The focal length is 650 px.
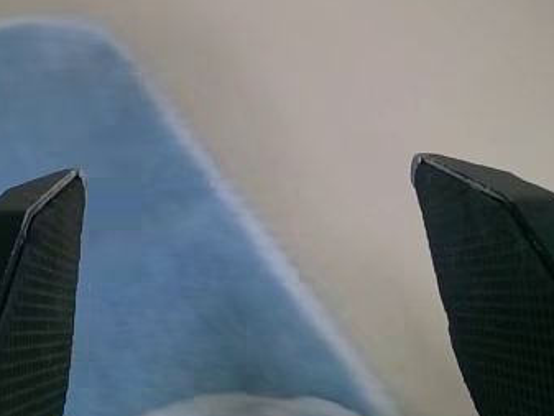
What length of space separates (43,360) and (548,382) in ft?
0.18

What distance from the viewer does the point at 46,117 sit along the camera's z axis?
24.2cm

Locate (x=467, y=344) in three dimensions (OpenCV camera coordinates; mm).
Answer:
(24, 18, 90)

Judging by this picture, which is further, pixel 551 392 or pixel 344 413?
pixel 344 413

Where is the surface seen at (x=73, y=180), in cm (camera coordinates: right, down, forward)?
(-3.0, -0.4, 9.3)

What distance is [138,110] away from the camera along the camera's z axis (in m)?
0.26

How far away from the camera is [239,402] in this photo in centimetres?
18.3

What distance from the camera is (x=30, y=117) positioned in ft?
0.79

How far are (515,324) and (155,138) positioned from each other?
19.2cm

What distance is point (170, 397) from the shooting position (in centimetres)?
17.9

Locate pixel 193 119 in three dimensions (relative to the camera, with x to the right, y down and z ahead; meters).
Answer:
(-0.035, -0.037, 0.264)

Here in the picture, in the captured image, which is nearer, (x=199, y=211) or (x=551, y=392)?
(x=551, y=392)

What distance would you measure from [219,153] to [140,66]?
0.199ft

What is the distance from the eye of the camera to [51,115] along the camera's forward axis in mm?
243

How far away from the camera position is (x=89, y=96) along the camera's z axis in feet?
0.84

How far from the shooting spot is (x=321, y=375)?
0.20 metres

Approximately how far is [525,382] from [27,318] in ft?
0.18

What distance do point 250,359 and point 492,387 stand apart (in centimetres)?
11.8

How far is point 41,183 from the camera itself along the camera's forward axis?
88 mm

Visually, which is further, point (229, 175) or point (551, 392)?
point (229, 175)

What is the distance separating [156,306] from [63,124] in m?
0.09
